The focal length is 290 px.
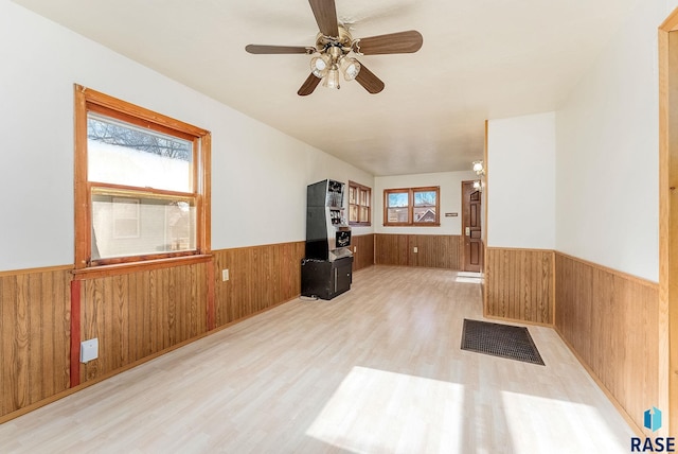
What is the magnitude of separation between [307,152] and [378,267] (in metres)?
3.83

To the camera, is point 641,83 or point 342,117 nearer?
point 641,83

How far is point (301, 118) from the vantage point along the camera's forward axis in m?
3.67

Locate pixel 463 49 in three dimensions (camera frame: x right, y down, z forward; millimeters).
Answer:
(941, -1341, 2191)

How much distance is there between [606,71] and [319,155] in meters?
3.94

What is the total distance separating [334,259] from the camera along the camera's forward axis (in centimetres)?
452

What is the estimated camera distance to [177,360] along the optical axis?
252cm

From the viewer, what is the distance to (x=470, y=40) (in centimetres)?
209

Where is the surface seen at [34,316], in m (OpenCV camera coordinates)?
(-1.95, 0.57, 1.86)

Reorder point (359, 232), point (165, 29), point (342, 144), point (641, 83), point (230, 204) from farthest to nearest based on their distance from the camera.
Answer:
point (359, 232) > point (342, 144) > point (230, 204) > point (165, 29) > point (641, 83)

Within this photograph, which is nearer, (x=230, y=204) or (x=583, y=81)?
(x=583, y=81)

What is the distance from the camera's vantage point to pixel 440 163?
6.43 m

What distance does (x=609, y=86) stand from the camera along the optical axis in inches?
81.1

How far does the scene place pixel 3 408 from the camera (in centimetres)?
173

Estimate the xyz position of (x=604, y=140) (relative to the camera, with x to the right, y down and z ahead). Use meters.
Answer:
(1.94, -0.63, 2.12)

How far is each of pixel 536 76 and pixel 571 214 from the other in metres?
1.35

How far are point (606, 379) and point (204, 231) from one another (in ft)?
11.7

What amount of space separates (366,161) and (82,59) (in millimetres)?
4901

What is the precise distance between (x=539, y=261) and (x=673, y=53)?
2.49m

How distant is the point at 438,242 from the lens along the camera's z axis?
747cm

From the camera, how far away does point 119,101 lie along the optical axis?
2.29 meters

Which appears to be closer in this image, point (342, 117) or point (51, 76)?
point (51, 76)

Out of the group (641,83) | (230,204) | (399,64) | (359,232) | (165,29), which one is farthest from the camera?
(359,232)
